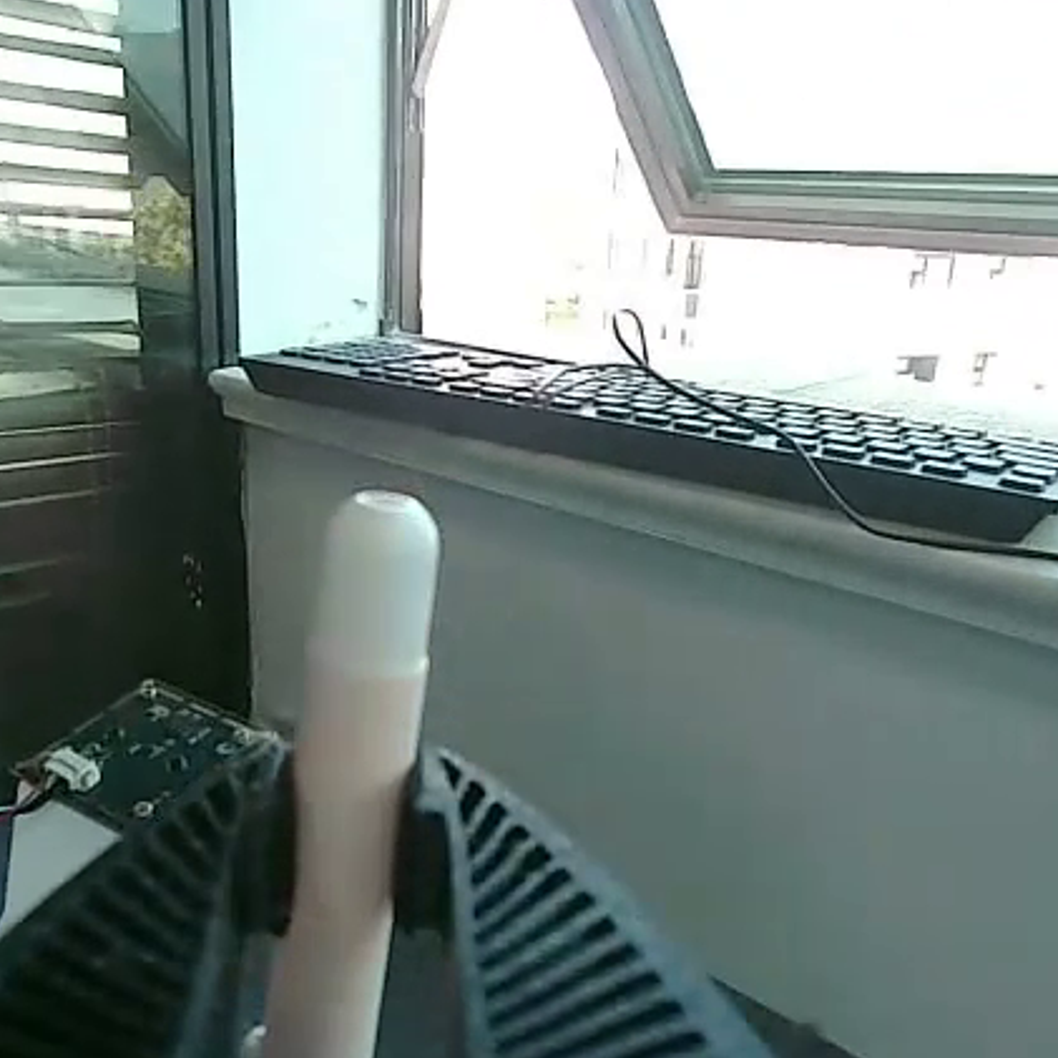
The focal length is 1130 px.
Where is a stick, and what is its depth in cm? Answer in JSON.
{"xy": [365, 639], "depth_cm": 11.4}
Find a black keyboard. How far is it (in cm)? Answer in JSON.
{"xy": [687, 420], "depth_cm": 51.3}
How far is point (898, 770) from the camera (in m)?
0.50
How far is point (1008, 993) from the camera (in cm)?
49.1
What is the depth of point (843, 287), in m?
0.96
